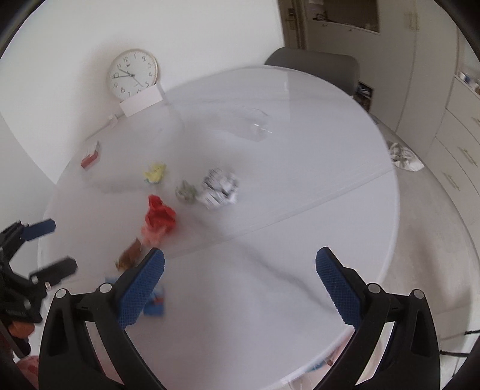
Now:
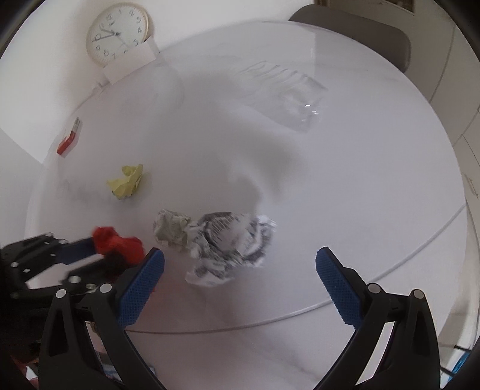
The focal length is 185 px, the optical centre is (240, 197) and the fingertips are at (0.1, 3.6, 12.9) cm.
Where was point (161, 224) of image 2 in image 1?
[181, 187]
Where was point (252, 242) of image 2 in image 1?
[228, 183]
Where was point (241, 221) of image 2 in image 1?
[223, 171]
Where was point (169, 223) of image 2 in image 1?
[185, 186]
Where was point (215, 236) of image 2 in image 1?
[211, 179]
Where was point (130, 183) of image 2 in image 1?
[158, 174]
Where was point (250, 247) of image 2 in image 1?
[228, 186]
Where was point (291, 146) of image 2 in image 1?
[249, 148]
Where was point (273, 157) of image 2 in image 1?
[239, 154]
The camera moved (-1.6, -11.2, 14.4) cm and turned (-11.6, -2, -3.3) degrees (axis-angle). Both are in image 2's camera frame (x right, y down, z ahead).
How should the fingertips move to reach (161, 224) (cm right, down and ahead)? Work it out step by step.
Same point in image 1: (181, 187)
Lens distortion: small
With the camera's turn undone = (181, 187) rotated by (11.6, 2, 3.3) degrees = (188, 145)
Parallax in y = 145 - 224 = -79 px
Pixels from centre = 145 - 197 = -52 px
Depth = (focal length * move down - pixels from centre * move ahead) / parallax = (185 * (-11.2) - (-52) * 14.4) / (-79) = (-2072 - (-748.8)) / (-79) = -1323.2 / (-79) = 16.7 cm
Right of the camera: about -7.7 cm
Down from the camera: about 2.6 cm
From the fingertips = (right, down, depth) - fingertips = (-7.7, 2.6, 16.7) - (0.1, 3.6, 12.9) = (-7.8, -1.0, 3.8) cm
Between the fingers? no
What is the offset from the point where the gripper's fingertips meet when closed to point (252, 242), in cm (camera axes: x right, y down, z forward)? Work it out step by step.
Same point in image 1: (228, 183)
Lens distortion: small
With the camera's turn undone = (228, 183) rotated by (11.6, 2, 3.3) degrees = (236, 144)
Parallax in y = 144 - 242 = -98 px
Pixels from centre = 144 - 197 = -53 px
Depth = (focal length * move down - pixels from centre * move ahead) / parallax = (185 * (-11.2) - (-53) * 14.4) / (-98) = (-2072 - (-763.2)) / (-98) = -1308.8 / (-98) = 13.4 cm
Right of the camera = (x - centre x) * depth / focal length = (252 - 240) * 13.4 / 185 = 0.9 cm
Down from the camera = (y - centre y) * depth / focal length = (242 - 197) * 13.4 / 185 = 3.3 cm
From the fingertips = (right, down, depth) - fingertips = (0.9, 3.3, 13.4) - (0.1, 3.6, 12.9) = (0.8, -0.3, 0.5) cm
Between the fingers? maybe
